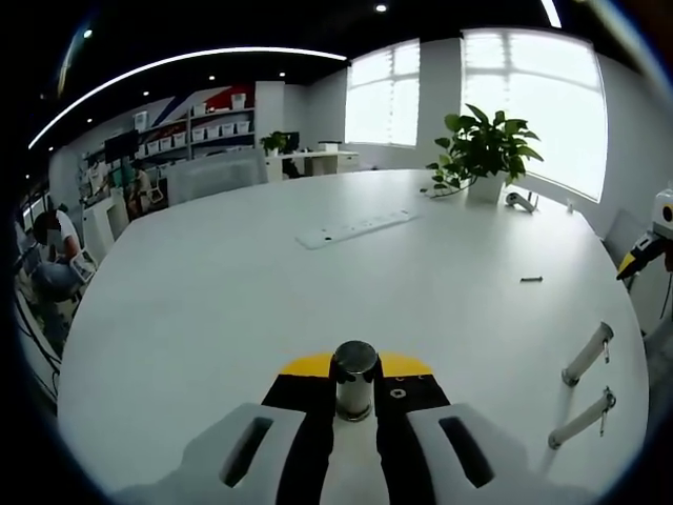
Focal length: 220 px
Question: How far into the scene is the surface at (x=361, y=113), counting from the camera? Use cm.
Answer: 329.2 cm

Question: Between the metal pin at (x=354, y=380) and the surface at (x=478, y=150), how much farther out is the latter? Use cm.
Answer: 49.7 cm

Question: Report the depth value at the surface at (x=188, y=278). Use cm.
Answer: 24.5 cm

